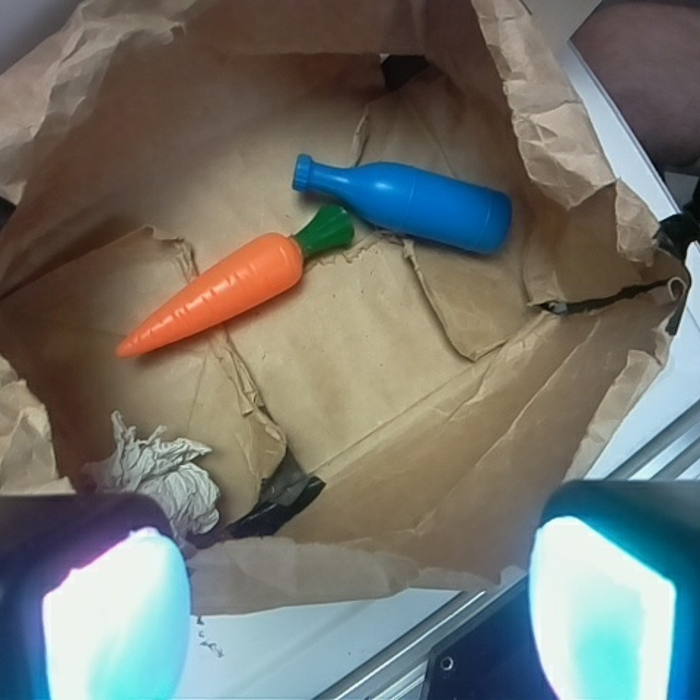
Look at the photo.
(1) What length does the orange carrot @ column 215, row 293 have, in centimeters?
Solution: close to 12.2 cm
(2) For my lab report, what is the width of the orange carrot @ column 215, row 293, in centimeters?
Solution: Around 2.6 cm across.
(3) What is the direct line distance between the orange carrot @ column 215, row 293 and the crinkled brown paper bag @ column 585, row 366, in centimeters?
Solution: Around 15.8 cm.
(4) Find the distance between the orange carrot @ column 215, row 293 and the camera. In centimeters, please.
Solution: 22.1 cm from the camera.
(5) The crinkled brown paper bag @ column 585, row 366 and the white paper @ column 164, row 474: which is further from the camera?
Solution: Looks like the white paper.
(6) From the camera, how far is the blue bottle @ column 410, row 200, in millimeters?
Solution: It's about 234 mm away.
